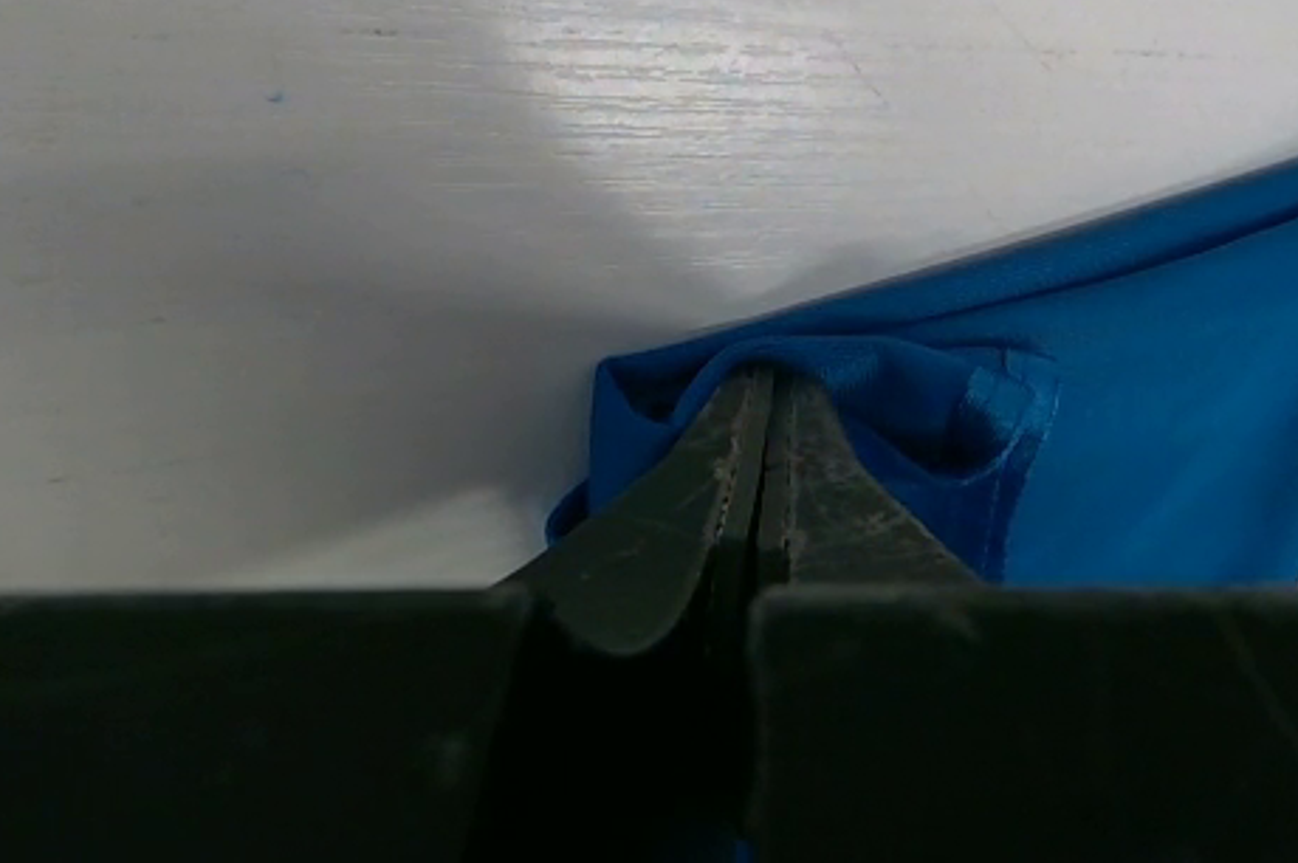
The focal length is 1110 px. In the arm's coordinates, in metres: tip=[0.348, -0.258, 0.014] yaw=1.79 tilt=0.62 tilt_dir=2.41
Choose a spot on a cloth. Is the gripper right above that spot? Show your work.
Cloth: at (1127, 396)
Spot straight below the gripper: (756, 369)
Gap right in the image ≈ 0.073 m
Gap up in the image ≈ -0.032 m
Image right, in the arm's axes = (cos(yaw), sin(yaw)) = (cos(1.79), sin(1.79)) = (-0.217, 0.976)
Image up, in the arm's axes = (-sin(yaw), cos(yaw)) = (-0.976, -0.217)
Move = gap right · image right + gap up · image up = 0.073 · (-0.217, 0.976) + (-0.032) · (-0.976, -0.217) = (0.015, 0.078) m
Goal = tip + move = (0.348, -0.258) + (0.015, 0.078) = (0.363, -0.180) m
Length of the move = √(0.015² + 0.078²) = 0.079 m
Lined up (within 0.02 m)? 0.079 ≥ 0.02, so no
